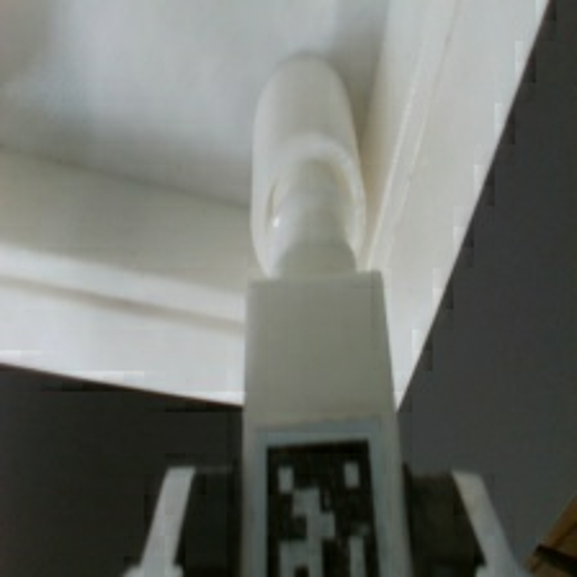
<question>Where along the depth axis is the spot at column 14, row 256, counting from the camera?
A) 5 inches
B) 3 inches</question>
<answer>A</answer>
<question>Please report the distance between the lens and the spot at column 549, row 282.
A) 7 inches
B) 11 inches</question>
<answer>A</answer>
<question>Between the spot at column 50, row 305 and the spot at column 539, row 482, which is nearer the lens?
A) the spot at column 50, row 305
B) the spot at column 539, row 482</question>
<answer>A</answer>
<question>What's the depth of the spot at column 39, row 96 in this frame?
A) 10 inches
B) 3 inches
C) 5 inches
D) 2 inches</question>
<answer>C</answer>
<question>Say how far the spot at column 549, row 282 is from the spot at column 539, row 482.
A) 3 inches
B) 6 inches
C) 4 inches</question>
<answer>C</answer>
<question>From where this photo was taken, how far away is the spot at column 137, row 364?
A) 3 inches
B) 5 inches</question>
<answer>B</answer>
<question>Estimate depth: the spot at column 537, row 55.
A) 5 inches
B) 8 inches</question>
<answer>A</answer>
